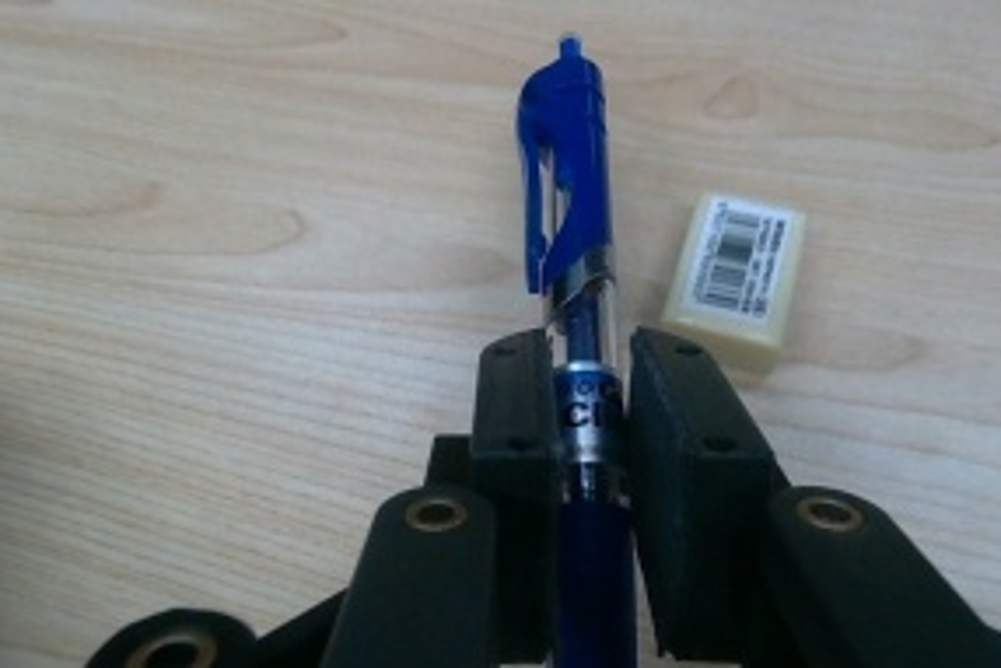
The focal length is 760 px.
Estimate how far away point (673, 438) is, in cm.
8.0
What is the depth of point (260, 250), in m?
0.175
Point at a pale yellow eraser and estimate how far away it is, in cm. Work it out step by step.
Pixel: (729, 302)
Opposite edges: (678, 266), (793, 295)
Span in pixels = √((793 - 678)² + (295 - 266)²) = 119 px
True span ≈ 2.2 cm
Distance from the camera = focal length · true span / span in pixels = 760 · 2.2 / 119 = 14.1 cm
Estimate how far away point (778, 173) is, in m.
0.170
